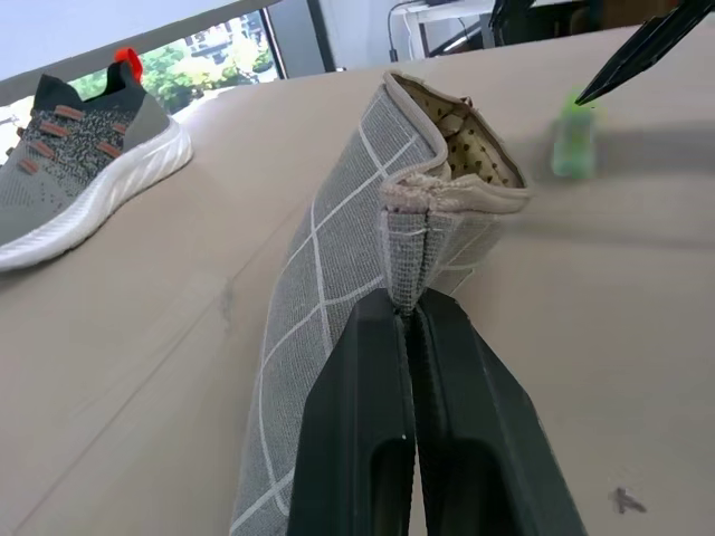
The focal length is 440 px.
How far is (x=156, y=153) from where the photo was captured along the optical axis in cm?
36.7

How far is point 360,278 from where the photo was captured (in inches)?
4.61

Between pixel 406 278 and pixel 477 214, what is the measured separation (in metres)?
0.023

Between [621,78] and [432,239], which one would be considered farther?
[621,78]

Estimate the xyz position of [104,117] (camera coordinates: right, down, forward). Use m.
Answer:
(-0.191, -0.117, 0.332)

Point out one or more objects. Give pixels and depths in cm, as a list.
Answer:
- green marker [573,143]: 24.3 cm

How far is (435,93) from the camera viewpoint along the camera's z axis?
0.545 ft

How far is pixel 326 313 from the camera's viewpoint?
12.8cm

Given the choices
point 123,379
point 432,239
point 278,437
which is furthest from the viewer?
point 123,379

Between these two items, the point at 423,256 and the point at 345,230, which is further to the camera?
the point at 345,230

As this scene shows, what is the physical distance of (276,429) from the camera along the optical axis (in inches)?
4.63

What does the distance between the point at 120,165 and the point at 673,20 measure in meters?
0.360

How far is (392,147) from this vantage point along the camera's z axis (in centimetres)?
14.0

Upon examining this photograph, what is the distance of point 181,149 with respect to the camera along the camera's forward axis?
0.391 m

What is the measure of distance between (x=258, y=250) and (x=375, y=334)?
0.619 ft

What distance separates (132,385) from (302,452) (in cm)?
16.1

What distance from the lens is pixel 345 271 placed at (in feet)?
0.424

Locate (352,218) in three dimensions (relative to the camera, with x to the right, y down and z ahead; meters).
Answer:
(-0.001, -0.017, 0.142)
